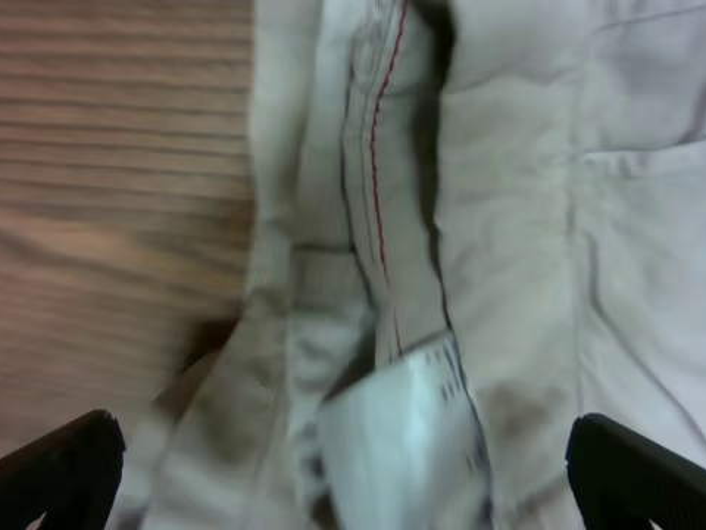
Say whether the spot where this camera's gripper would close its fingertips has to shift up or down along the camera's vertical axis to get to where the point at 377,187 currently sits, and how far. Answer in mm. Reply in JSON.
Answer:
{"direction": "up", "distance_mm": 61}

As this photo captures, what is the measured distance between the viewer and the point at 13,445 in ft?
0.543

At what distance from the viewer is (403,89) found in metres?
0.159

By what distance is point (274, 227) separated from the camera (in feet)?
0.532

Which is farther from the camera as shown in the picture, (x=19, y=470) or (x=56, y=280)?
(x=56, y=280)

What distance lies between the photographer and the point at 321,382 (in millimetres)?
167

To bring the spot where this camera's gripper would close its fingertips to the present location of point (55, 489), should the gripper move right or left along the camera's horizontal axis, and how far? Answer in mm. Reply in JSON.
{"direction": "left", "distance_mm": 45}

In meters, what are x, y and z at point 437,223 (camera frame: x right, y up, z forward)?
(0.029, 0.014, 0.164)

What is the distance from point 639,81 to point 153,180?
0.552 ft

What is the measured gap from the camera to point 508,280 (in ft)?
0.551

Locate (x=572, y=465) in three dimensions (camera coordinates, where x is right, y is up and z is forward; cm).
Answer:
(4.4, -4.0, 9.6)

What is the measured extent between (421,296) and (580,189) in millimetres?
66

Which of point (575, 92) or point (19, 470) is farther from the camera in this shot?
point (575, 92)

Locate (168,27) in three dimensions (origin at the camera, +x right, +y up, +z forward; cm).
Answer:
(-6.0, 7.7, 15.2)

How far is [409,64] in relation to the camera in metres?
0.158

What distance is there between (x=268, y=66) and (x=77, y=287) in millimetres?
99

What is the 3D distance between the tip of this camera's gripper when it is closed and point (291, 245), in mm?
82

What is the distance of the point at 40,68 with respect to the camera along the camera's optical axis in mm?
151

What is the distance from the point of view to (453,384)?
171mm

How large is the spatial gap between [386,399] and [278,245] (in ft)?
0.215

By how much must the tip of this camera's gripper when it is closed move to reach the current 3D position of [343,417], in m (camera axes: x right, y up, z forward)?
(-0.001, -0.019, 0.072)

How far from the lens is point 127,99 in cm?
15.4

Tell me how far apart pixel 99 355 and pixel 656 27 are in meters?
0.221

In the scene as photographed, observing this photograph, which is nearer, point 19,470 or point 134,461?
point 19,470

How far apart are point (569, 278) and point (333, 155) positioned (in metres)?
0.094
